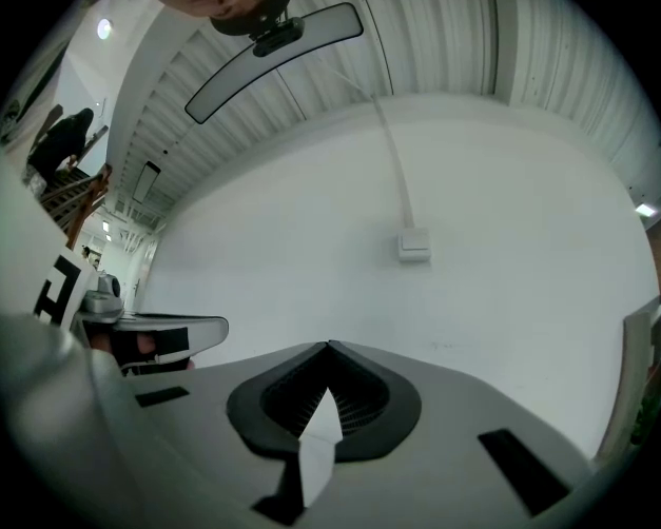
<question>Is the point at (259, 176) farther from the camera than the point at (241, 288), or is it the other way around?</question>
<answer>the point at (259, 176)</answer>
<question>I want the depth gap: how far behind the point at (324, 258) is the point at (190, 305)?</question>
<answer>By about 27.6 centimetres.</answer>
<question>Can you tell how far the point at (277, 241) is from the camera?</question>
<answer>It's 65.2 centimetres away.</answer>
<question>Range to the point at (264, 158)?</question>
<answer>That's 102.0 centimetres.</answer>
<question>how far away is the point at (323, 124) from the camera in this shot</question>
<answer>The camera is 88.8 centimetres from the point at (323, 124).</answer>
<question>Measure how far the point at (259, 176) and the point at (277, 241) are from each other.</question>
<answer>My estimate is 61.5 centimetres.</answer>
